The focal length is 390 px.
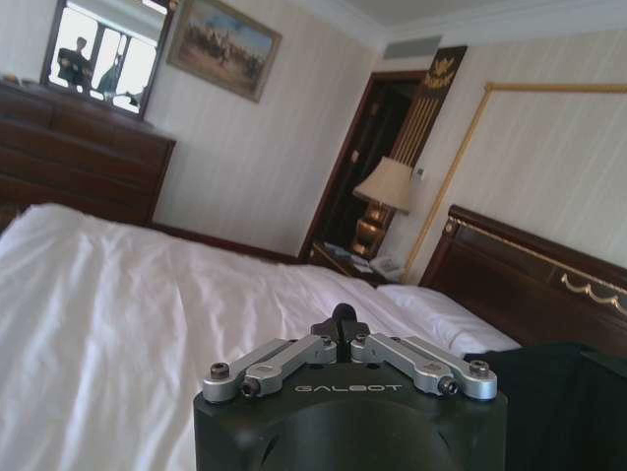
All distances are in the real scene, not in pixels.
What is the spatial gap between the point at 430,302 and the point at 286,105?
2264mm

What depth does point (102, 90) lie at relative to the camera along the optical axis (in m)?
2.826

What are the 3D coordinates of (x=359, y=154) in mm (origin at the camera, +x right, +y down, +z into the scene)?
(444, -778, 3729)

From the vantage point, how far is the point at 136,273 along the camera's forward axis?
1.149 metres

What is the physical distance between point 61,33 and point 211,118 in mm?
1117

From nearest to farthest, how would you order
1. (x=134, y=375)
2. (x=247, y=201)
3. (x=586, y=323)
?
(x=134, y=375) → (x=586, y=323) → (x=247, y=201)

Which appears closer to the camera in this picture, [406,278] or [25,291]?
[25,291]

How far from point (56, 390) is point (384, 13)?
3.516m

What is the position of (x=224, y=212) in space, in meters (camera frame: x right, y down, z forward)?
(-0.806, -0.211, 3.550)

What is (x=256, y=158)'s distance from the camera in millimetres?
3501

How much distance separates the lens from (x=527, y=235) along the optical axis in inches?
75.83

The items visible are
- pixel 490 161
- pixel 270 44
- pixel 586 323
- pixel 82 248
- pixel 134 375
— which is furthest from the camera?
pixel 270 44

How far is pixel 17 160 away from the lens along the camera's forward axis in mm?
2402

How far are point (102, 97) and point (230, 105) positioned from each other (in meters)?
0.950

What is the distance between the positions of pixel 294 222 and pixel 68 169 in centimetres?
197.9

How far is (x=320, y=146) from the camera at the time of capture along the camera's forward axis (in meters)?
3.720

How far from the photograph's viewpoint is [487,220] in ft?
6.993

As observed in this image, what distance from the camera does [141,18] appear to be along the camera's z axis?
9.081 ft

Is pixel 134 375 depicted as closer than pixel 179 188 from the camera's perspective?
Yes

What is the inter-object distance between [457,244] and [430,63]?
59.98 inches

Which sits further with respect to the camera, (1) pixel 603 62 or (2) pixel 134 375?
(1) pixel 603 62

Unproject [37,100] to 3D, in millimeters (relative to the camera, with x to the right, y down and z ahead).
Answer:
(-1668, -814, 2349)

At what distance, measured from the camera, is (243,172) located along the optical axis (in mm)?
3500
